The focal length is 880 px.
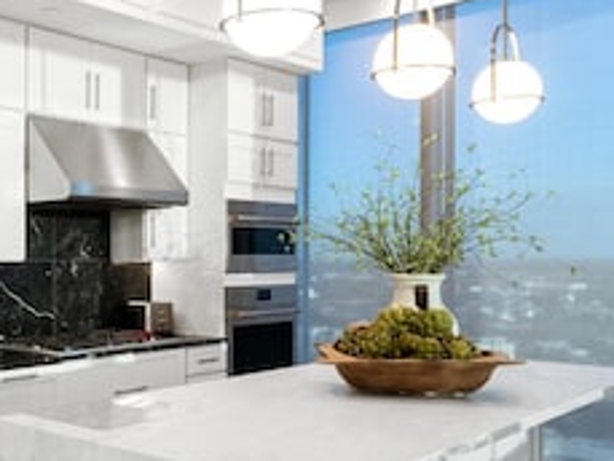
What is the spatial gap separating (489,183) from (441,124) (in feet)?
1.53

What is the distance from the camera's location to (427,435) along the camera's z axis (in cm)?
226

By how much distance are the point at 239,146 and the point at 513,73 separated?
2.10 meters

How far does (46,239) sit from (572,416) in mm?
2908

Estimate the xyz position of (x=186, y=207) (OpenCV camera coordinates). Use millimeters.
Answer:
(-718, -133, 5171)

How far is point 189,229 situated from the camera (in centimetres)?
514

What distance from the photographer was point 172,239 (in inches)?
200

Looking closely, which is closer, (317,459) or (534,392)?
(317,459)

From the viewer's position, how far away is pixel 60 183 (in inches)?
161

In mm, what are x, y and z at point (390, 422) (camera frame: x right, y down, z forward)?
(203, 508, 2434)

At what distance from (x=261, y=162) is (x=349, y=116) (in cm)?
72

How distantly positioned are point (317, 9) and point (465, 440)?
1.12 metres

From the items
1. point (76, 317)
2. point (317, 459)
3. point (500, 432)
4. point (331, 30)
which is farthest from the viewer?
point (331, 30)

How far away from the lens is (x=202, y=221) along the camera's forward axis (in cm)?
513

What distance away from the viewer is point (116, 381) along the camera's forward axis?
4.25 metres

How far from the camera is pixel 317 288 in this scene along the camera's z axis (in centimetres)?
583

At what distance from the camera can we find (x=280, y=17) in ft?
7.36

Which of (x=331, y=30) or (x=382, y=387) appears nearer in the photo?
(x=382, y=387)

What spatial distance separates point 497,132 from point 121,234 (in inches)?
84.5

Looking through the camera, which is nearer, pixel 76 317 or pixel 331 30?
pixel 76 317

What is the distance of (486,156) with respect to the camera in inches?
206

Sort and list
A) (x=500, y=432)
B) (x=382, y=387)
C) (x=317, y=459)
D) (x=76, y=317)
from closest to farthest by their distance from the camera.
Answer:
(x=317, y=459) < (x=500, y=432) < (x=382, y=387) < (x=76, y=317)

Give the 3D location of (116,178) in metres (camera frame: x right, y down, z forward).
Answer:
(-0.96, -0.26, 4.37)
